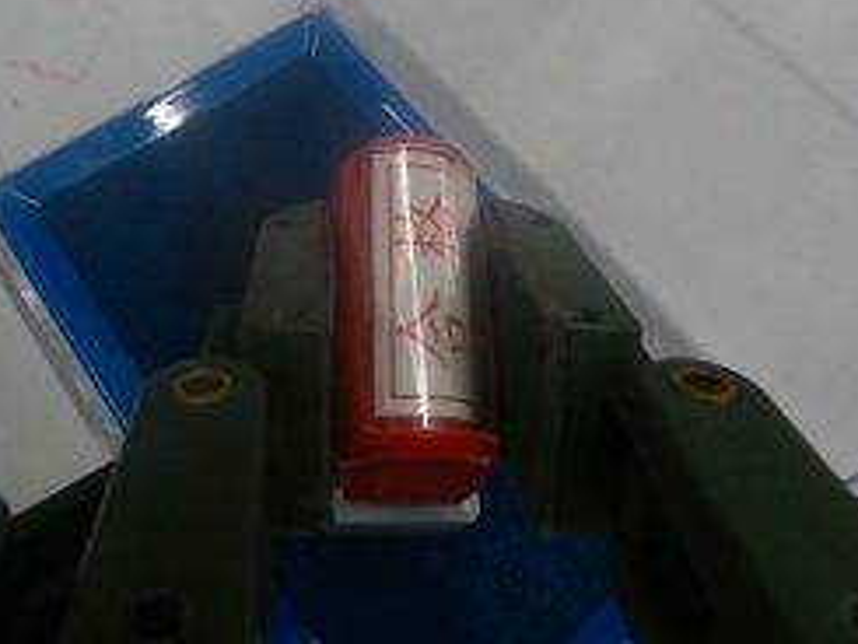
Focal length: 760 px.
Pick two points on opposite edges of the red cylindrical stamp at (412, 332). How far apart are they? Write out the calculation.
True size ≈ 4.5 cm
Edges: (408, 137), (417, 501)
Size in pixels = √((417 − 408)² + (501 − 137)²) = 364 px
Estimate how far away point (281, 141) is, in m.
0.155
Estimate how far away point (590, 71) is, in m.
0.185
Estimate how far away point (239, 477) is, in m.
0.060
